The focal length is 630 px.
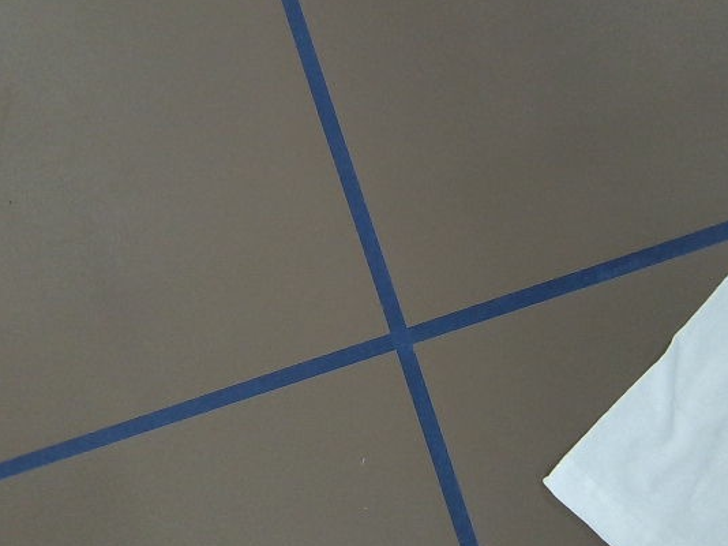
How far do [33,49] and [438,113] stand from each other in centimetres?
25.7

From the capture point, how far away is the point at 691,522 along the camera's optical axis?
329mm

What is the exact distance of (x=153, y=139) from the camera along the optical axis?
1.266 ft

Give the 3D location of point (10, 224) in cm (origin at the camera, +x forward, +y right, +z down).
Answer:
(39.4, -21.8, -3.0)

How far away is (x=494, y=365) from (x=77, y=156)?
0.280 meters

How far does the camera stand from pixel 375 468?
0.354 meters

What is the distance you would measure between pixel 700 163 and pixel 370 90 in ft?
0.616

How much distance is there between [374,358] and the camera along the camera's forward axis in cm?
35.9

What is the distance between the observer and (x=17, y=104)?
1.310 feet

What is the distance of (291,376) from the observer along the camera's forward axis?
1.195 feet

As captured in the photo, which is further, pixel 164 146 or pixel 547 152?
pixel 164 146

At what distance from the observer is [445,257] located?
14.11 inches

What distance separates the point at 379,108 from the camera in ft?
1.214

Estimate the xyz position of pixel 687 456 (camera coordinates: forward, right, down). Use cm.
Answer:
(33.2, 17.1, 9.7)

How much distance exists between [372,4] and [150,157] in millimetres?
161

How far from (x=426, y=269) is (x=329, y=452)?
11.7cm

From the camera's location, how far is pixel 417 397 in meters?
0.354

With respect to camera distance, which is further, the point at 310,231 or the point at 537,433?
the point at 310,231

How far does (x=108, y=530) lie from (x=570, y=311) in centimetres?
29.4

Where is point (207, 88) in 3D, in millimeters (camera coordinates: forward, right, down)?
(384, -94, -111)
